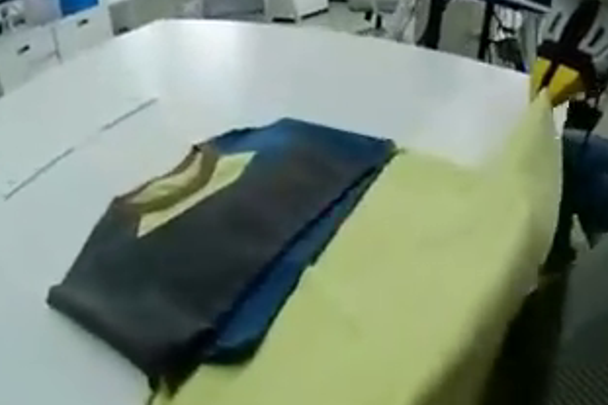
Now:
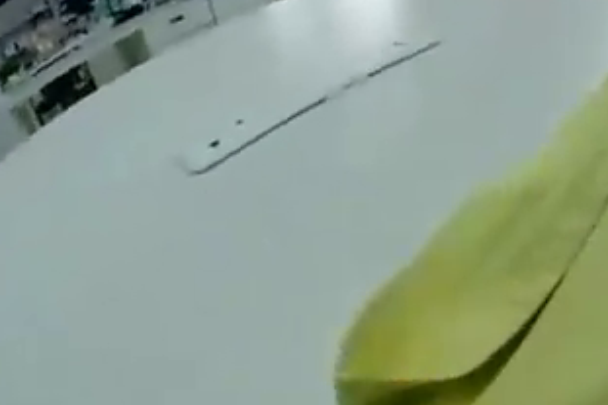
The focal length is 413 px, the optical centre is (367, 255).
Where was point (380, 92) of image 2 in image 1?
[102, 143]
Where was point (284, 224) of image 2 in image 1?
[32, 222]
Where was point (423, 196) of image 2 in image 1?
[89, 203]
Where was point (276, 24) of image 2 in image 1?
[77, 78]
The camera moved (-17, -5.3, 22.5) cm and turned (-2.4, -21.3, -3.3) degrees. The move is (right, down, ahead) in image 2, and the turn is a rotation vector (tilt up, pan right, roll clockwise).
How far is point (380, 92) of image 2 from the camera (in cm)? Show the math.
Same point in image 1: (102, 143)
Lens distortion: too large to triangulate
Depth by eye ≈ 32.7 cm
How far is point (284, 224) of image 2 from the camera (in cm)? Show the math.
Same point in image 1: (32, 222)
Lens distortion: too large to triangulate
Depth by eye ≈ 22.4 cm
